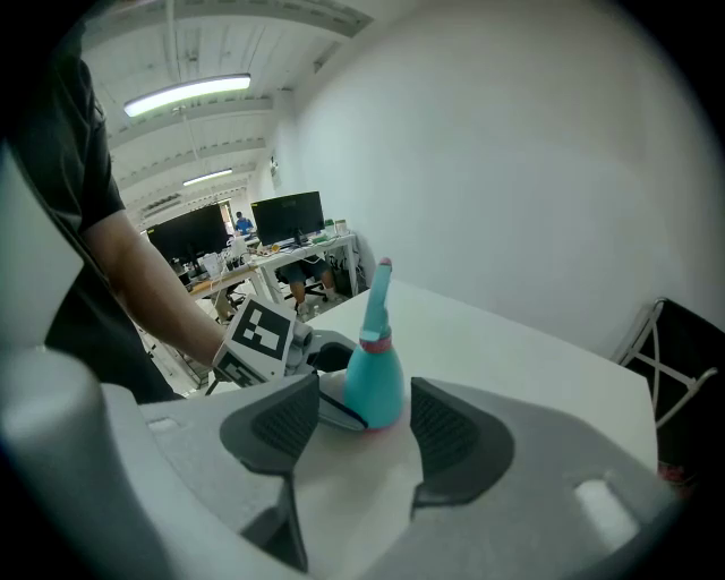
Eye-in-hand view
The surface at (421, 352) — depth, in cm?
31.7 centimetres
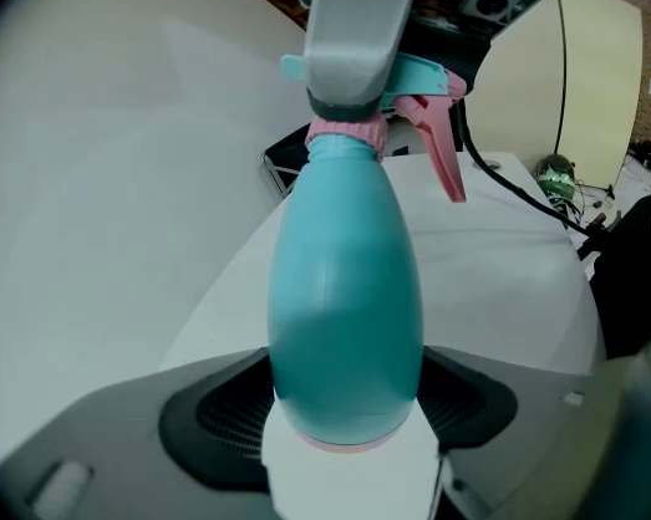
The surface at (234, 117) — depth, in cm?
94.9 centimetres
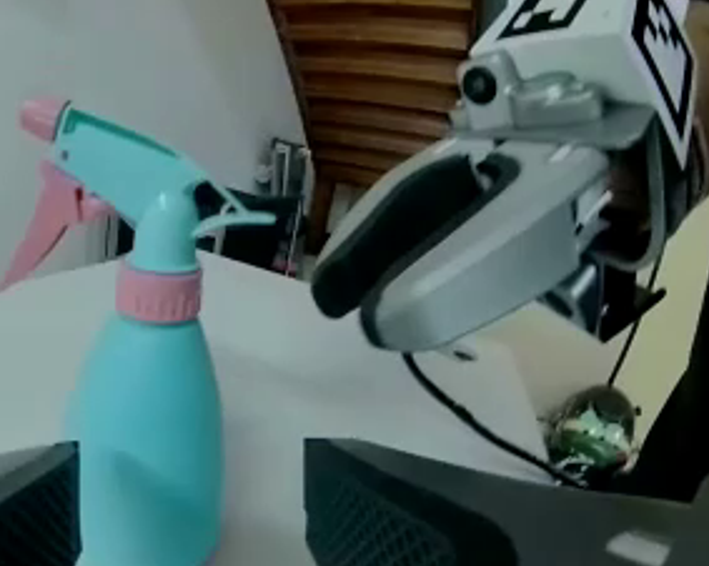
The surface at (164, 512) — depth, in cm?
11.9 centimetres
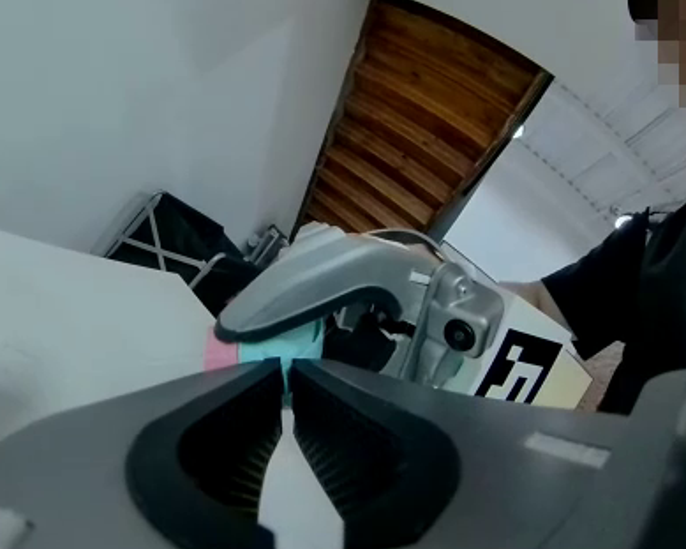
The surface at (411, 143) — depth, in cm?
190.6 centimetres
